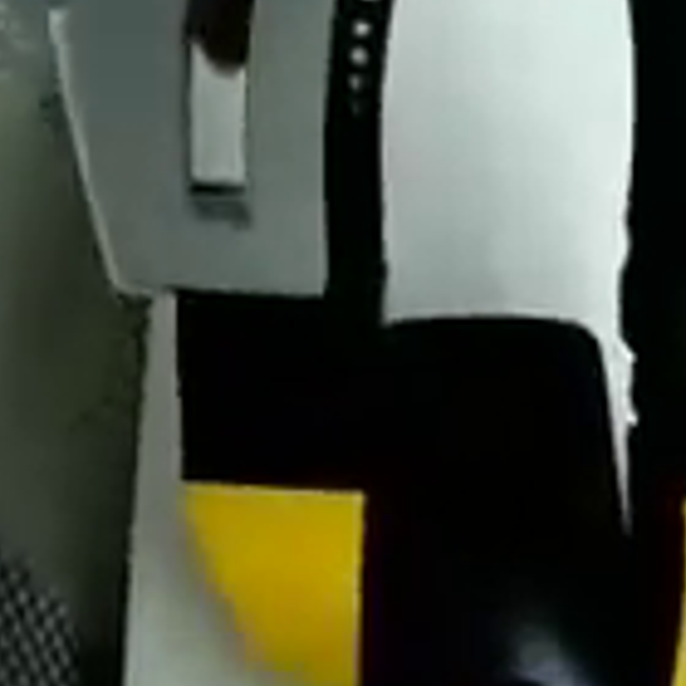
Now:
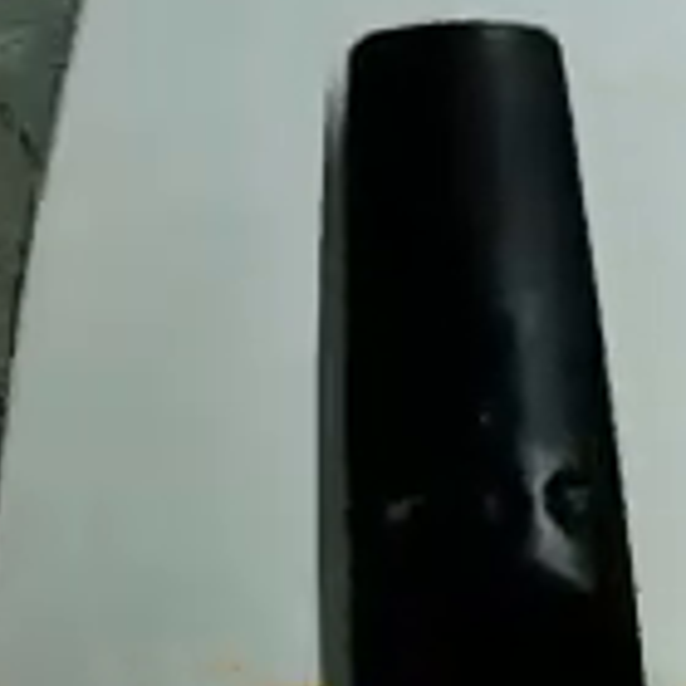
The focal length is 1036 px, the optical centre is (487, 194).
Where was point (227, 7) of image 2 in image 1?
hidden
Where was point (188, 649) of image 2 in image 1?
out of view
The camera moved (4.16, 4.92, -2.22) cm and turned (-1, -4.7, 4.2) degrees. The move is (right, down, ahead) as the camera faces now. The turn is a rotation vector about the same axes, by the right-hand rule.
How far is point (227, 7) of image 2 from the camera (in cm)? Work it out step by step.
In image 1: hidden, so can't triangulate
Depth by eye ≈ 20.8 cm
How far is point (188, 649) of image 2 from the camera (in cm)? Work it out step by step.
In image 1: out of view, so can't triangulate
Depth by eye ≈ 13.9 cm
